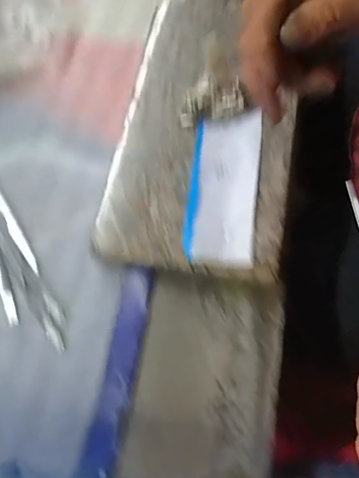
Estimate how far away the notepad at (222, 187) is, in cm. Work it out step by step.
Edges: (226, 118), (216, 266)
Real span ~ 10.8 cm
Apparent span = sqrt((226 - 216)**2 + (266 - 118)**2) = 148 px
Focal length ~ 410 px
Depth = focal length * real span / apparent span = 410 * 10.8 / 148 = 29.9 cm
